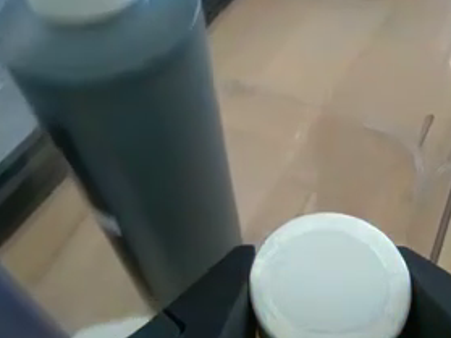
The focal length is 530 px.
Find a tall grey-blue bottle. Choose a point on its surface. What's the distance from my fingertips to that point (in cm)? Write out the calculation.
Where the fingertips would meet: at (318, 269), depth ≈ 11.0 cm
Tall grey-blue bottle: at (101, 36), depth ≈ 11.2 cm
Ahead = object depth - fingertip depth = 11.2 - 11.0 = 0.2 cm
Right of the fingertips ≈ -4.7 cm
Down from the fingertips ≈ -5.0 cm
Distance = √(ahead² + right² + down²) = √(0.2² + (-4.7)² + (-5.0)²) = 6.9 cm
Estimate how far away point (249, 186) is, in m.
0.26
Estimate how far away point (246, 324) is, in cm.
8.3
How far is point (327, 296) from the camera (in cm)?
8.3
